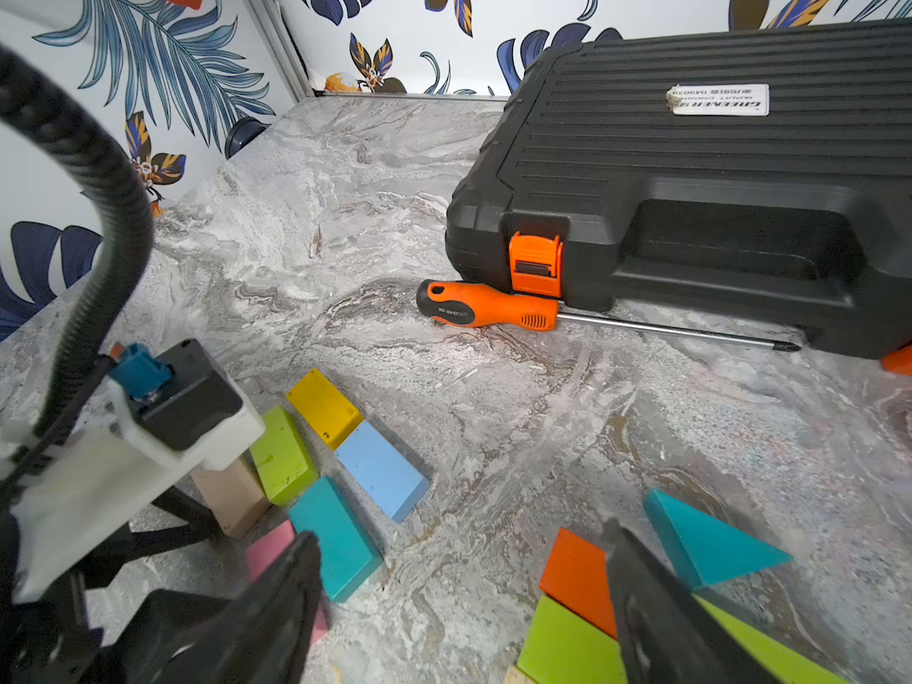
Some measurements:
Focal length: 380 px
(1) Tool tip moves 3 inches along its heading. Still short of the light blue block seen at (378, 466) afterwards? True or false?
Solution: True.
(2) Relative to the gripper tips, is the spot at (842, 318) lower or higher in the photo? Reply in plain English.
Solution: In the photo, the spot at (842, 318) appears higher than the gripper tips.
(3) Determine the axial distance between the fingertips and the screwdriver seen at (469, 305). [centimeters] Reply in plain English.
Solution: The forward offset of the screwdriver seen at (469, 305) from the gripper's fingertips along the gripper's axis is 20.0 centimeters.
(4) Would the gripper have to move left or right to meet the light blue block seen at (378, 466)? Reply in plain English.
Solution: To reach the light blue block seen at (378, 466), the hand has to go left.
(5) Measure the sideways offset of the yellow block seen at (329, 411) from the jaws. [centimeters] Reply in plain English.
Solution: Centering the tool tip on the yellow block seen at (329, 411) calls for a sideways translation of 10.0 centimeters left.
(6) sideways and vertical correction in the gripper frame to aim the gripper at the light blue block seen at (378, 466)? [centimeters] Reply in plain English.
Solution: In gripper coordinates, pointing the fingers straight at the light blue block seen at (378, 466) calls for a shift of 5.7 centimeters left and 8.9 centimeters down.
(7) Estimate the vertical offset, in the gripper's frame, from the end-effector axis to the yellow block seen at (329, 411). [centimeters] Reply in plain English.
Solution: The TCP, moving up or down in the tool frame to center on the yellow block seen at (329, 411), needs to go 8.1 centimeters down.
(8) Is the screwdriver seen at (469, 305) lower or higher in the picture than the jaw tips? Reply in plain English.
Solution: The screwdriver seen at (469, 305) is higher in the picture.
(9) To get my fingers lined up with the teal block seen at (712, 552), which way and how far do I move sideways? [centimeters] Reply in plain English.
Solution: The side-to-side move that centers the gripper on the teal block seen at (712, 552) is 10.9 centimeters right.
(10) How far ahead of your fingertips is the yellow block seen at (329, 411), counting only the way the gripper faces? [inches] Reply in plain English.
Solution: The forward distance from the fingertips along the tool axis to the yellow block seen at (329, 411) is 6.2 inches.
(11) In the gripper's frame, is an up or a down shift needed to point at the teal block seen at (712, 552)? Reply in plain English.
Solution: In the gripper frame, pointing straight at the teal block seen at (712, 552) requires the gripper to move down.
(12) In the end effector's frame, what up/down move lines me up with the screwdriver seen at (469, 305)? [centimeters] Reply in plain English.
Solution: The TCP, moving up or down in the gripper's frame to center on the screwdriver seen at (469, 305), needs to go 2.0 centimeters down.
